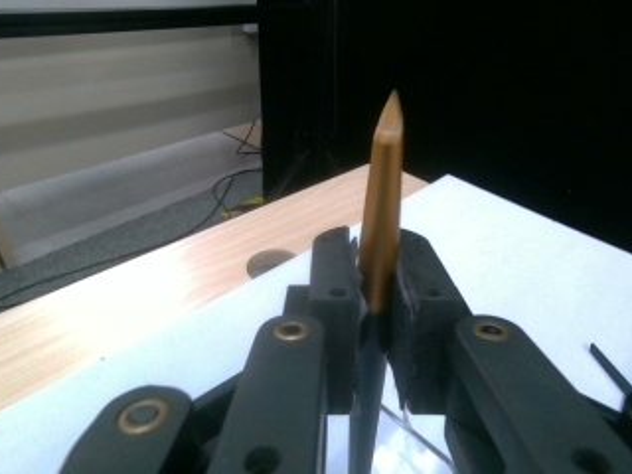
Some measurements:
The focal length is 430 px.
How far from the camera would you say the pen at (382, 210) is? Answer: 8.5 cm.
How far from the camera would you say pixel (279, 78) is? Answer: 122.7 cm.
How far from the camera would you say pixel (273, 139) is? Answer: 135.5 cm.
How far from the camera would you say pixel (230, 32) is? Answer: 145.7 cm.
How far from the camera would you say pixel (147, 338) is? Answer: 26.9 cm.
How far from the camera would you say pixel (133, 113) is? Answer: 134.4 cm.
